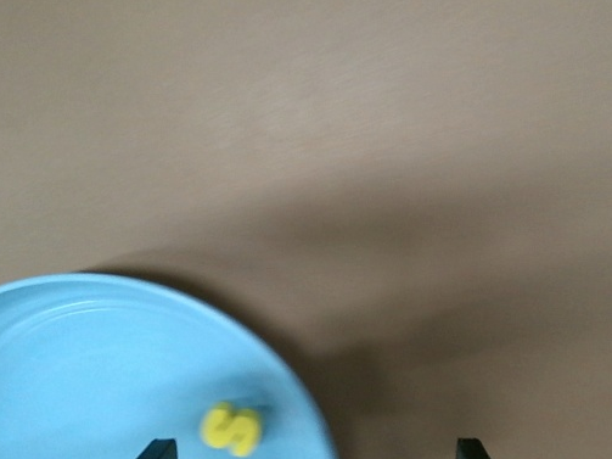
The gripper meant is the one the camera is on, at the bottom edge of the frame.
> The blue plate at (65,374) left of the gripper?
yes
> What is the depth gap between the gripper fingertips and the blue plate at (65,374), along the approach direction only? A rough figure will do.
5 centimetres
